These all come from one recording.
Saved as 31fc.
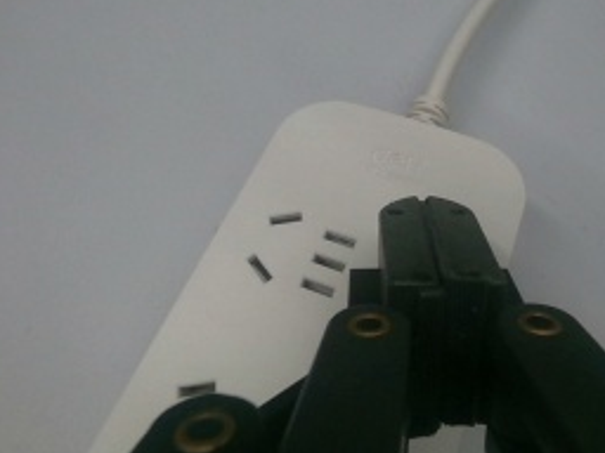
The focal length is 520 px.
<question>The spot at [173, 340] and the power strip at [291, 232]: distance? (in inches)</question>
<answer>1.4 inches</answer>
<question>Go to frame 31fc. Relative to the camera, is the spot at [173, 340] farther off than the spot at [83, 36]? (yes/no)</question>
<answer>no</answer>
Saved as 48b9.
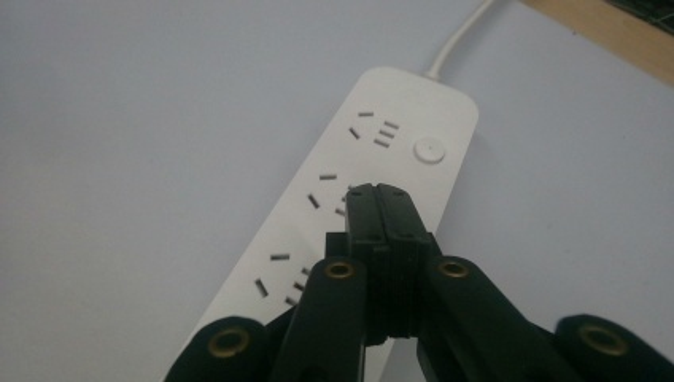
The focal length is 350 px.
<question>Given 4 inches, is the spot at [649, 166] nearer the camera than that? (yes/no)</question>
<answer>no</answer>
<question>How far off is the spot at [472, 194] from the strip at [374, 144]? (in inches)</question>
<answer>2.6 inches</answer>
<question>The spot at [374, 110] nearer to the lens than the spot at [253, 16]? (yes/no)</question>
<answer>yes</answer>
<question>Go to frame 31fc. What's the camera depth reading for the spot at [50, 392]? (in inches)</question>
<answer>5.7 inches</answer>
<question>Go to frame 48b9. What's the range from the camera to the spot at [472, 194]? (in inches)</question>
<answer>7.5 inches</answer>
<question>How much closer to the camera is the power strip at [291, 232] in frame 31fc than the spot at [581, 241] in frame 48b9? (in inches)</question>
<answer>2.2 inches</answer>
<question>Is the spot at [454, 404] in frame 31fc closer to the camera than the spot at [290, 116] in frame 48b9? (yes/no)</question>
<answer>yes</answer>
